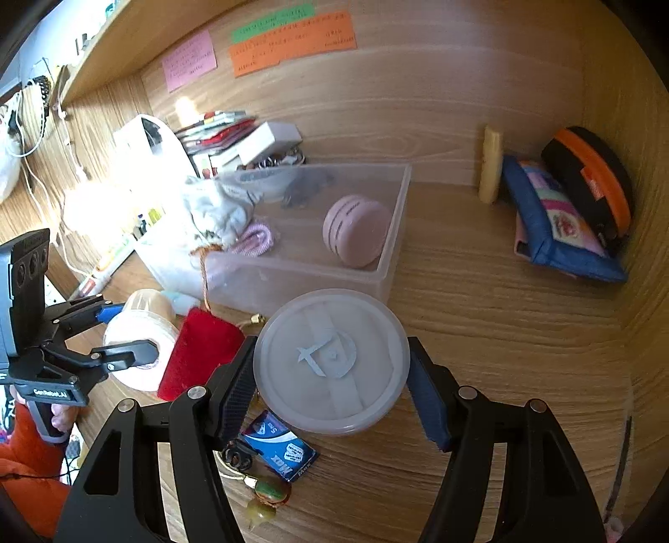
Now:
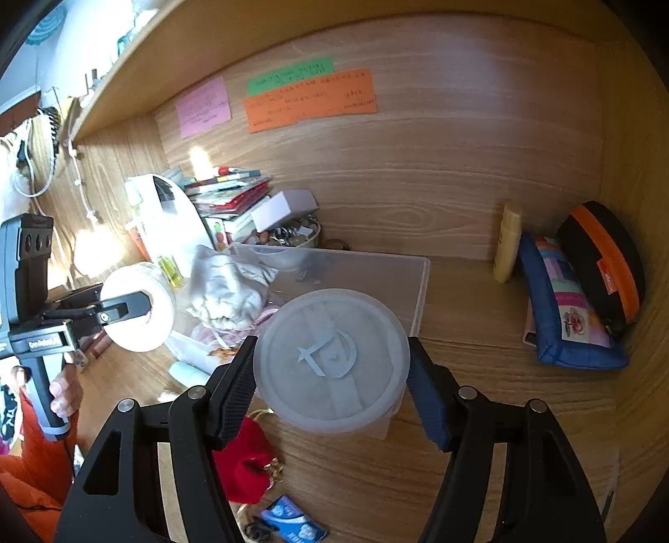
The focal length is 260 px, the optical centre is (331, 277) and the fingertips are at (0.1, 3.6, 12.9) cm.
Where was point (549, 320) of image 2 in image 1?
[539, 220]
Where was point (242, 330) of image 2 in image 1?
[226, 244]
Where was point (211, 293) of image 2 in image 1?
[196, 209]
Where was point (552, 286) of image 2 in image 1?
[539, 194]
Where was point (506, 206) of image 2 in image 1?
[487, 127]
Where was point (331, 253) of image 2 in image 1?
[315, 171]
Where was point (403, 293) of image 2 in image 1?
[384, 195]
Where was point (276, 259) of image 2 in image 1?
[261, 186]
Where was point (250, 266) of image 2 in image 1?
[235, 187]
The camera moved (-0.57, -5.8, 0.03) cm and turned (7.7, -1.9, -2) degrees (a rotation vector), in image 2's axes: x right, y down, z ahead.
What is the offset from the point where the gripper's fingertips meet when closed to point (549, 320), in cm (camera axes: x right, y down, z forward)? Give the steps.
Match in image 1: (539, 220)
Lens distortion: too large to triangulate
Depth by eye ≈ 16.8 cm
Right of the camera ≈ 19.5 cm
Down from the camera ≈ 3.8 cm
Offset = (right, down, depth) - fingertips = (19.5, 3.8, 16.8) - (0.1, 3.6, 12.9) = (19.4, 0.2, 3.9) cm
Between the fingers? no
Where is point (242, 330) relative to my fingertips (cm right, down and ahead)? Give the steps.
Match in image 1: (226, 244)
Lens distortion: too large to triangulate
Depth by eye ≈ 25.2 cm
Right of the camera ≈ -9.2 cm
Down from the camera ≈ 5.4 cm
Offset = (right, down, depth) - fingertips = (-9.2, 5.4, 25.2) - (0.1, 3.6, 12.9) = (-9.3, 1.8, 12.3) cm
Between the fingers? no
